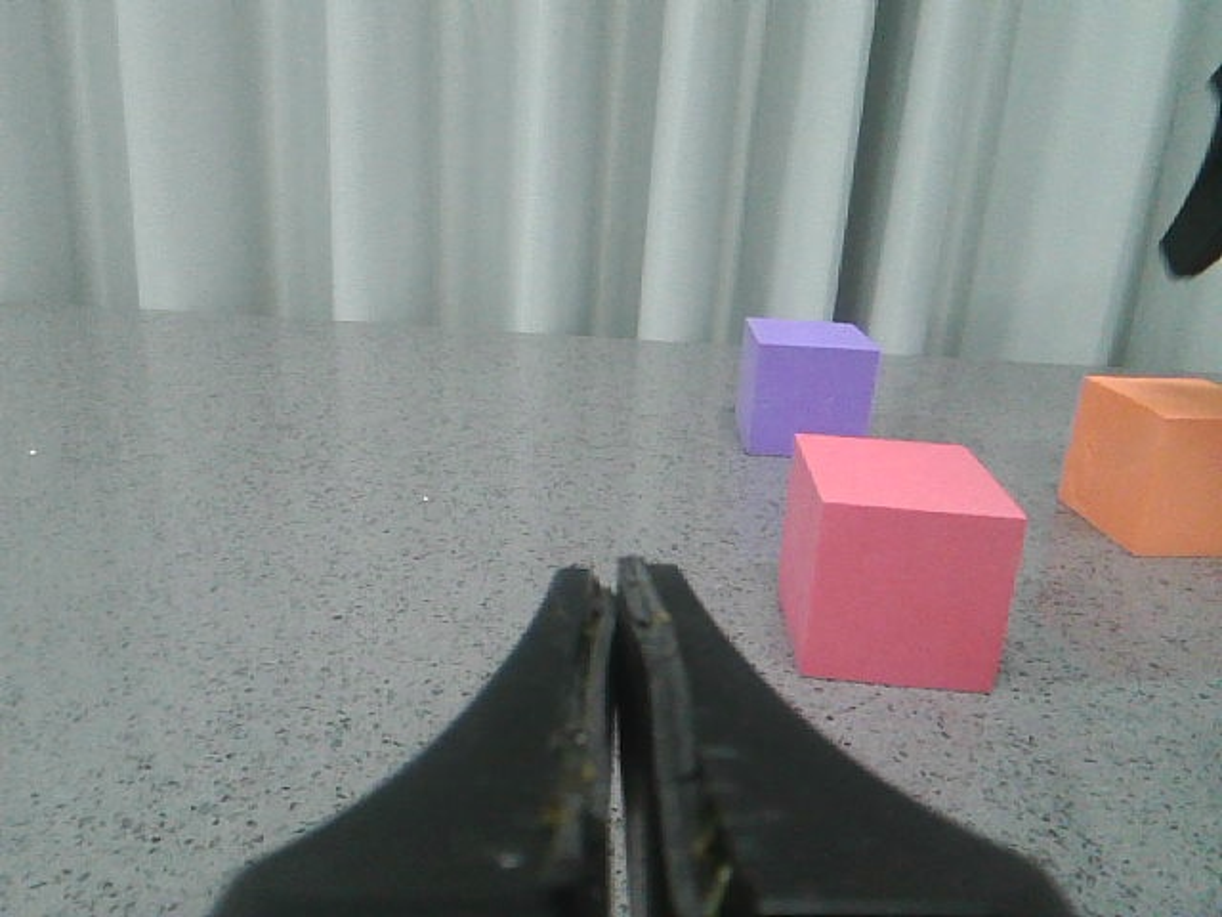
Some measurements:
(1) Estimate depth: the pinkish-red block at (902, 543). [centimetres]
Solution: I'd estimate 28.2 cm.
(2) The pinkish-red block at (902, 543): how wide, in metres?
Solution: Approximately 0.079 m.
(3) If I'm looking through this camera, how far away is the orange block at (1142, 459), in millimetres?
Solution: About 397 mm from the camera.
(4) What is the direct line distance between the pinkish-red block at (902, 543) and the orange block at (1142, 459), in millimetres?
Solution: Straight line: 179 mm.
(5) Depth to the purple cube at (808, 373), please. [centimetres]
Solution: That's 47.3 cm.
